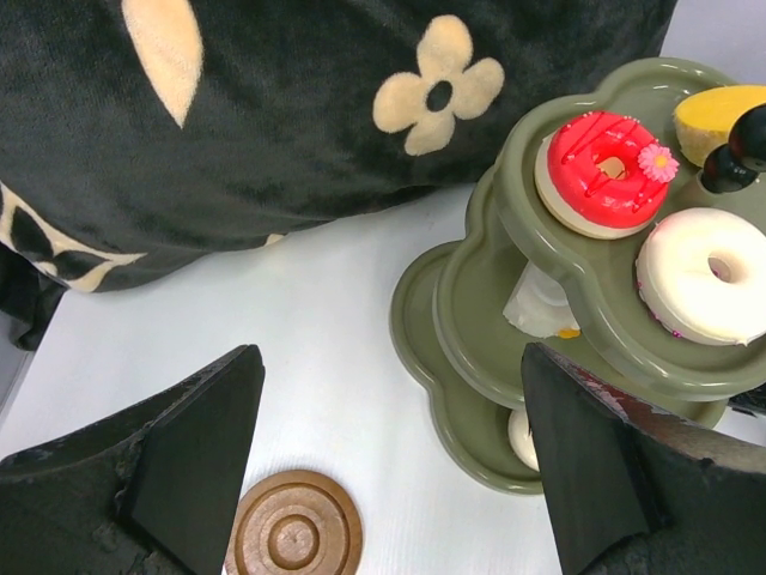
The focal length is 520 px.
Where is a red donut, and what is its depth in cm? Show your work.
Pixel: (607, 167)
Endpoints: (557, 132), (650, 220)
Apparent size = √((650 - 557)² + (220 - 132)²) = 128 px
True size ≈ 6.4 cm
Depth = focal length × true size / apparent size = 520 × 6.4 / 128 = 26.0 cm
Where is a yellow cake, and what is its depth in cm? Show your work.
Pixel: (712, 108)
Endpoints: (679, 141), (765, 86)
Apparent size = √((765 - 679)² + (141 - 86)²) = 102 px
True size ≈ 5.3 cm
Depth = focal length × true size / apparent size = 520 × 5.3 / 102 = 27.0 cm
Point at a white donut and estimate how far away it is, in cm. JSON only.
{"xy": [712, 276], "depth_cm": 23.6}
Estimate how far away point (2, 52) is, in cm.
28.0
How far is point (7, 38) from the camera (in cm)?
27.7
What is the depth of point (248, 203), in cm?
39.8
